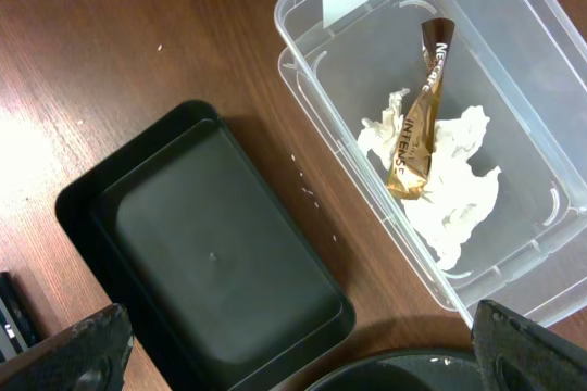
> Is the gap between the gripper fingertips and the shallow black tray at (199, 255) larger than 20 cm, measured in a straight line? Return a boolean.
true
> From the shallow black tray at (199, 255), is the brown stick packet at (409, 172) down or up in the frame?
up
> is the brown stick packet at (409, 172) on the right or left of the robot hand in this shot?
right
